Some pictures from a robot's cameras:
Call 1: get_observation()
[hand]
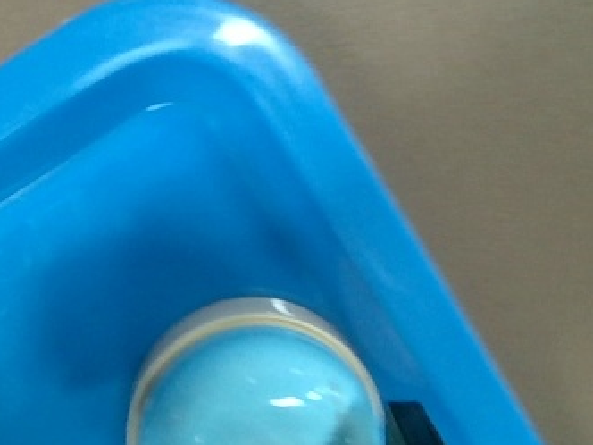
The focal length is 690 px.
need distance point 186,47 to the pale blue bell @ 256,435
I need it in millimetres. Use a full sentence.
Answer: The vector from point 186,47 to the pale blue bell @ 256,435 has a length of 82 millimetres.
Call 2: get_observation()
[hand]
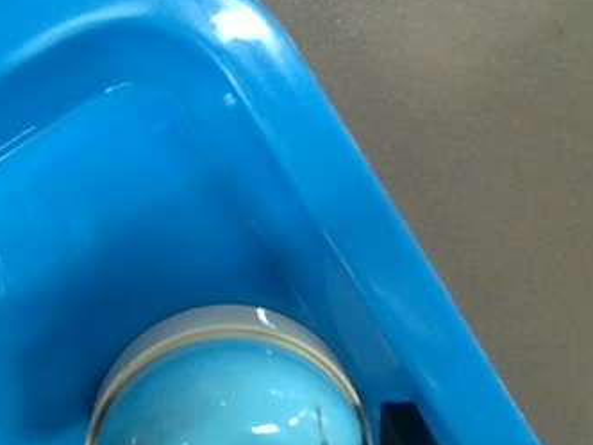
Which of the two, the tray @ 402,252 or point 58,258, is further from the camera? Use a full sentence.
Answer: Comparing how far the tray @ 402,252 and point 58,258 are from the camera, the farther is point 58,258.
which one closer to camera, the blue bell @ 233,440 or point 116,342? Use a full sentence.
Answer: In this photo, of the blue bell @ 233,440 and point 116,342, the one closer to the camera is the blue bell @ 233,440.
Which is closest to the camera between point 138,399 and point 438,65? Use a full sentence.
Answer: Of the two, point 138,399 and point 438,65, the one nearest the camera is point 138,399.
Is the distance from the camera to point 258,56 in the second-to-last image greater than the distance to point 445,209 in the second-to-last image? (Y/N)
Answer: N.
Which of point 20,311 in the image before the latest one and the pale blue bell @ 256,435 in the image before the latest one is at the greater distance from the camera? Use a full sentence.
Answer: Between point 20,311 in the image before the latest one and the pale blue bell @ 256,435 in the image before the latest one, the greater distance from the camera belongs to point 20,311 in the image before the latest one.
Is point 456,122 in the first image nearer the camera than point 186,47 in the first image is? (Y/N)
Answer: N.
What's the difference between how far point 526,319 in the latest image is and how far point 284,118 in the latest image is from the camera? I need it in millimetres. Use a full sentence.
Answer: Along the depth axis, point 526,319 in the latest image lies beyond point 284,118 in the latest image by 50 millimetres.
